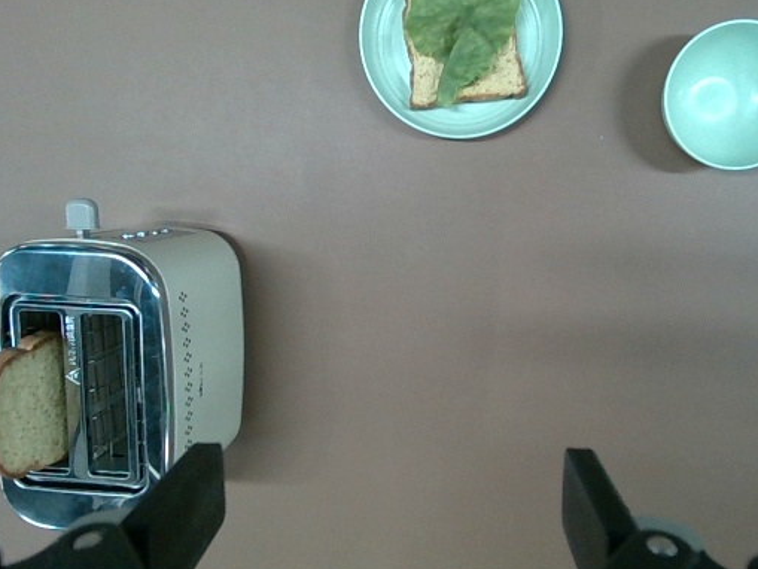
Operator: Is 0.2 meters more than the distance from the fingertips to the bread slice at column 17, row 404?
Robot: no
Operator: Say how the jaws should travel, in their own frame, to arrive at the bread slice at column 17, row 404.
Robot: left: 0.305 meters, down: 0.070 meters and forward: 0.265 meters
